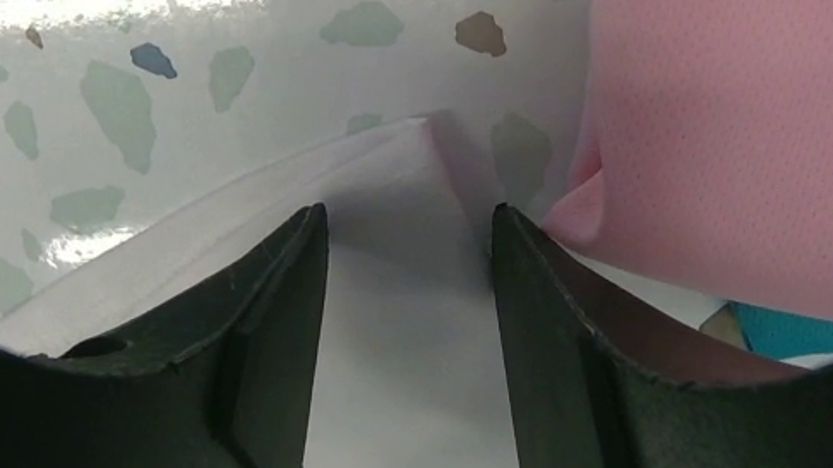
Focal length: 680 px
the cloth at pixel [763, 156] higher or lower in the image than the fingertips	higher
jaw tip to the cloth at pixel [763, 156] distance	7.4 centimetres
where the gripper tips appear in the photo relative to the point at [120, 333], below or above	above
